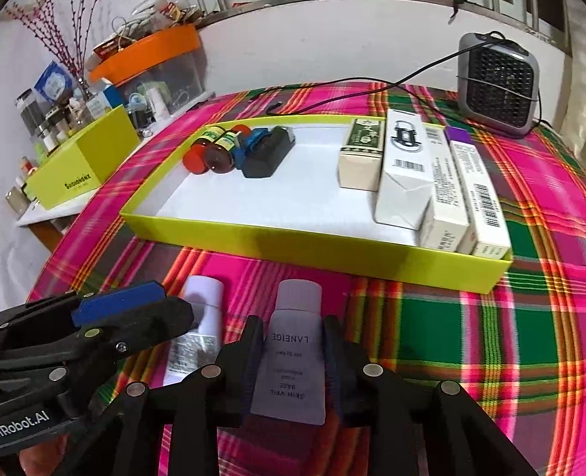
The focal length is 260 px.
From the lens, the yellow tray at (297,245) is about 138 millimetres away.
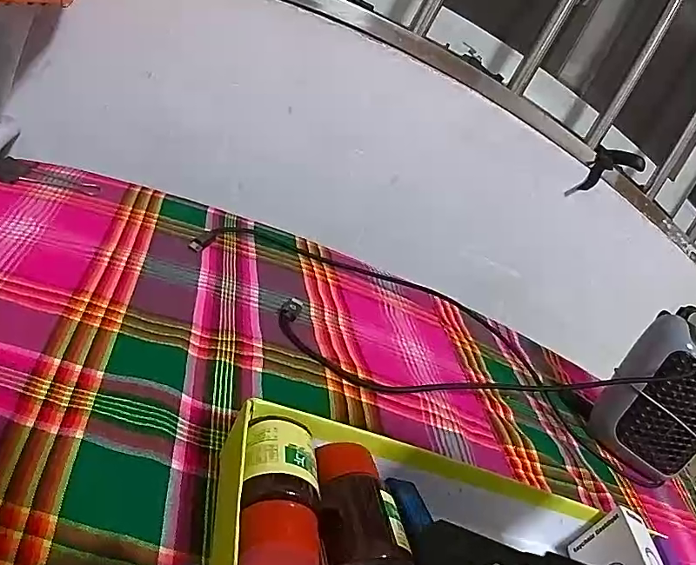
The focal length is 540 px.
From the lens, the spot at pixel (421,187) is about 645 millimetres away.
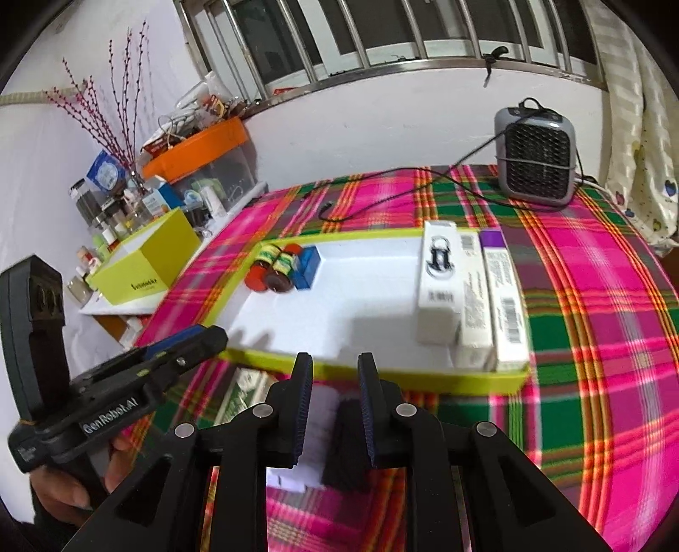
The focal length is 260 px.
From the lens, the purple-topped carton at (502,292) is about 159 millimetres away.
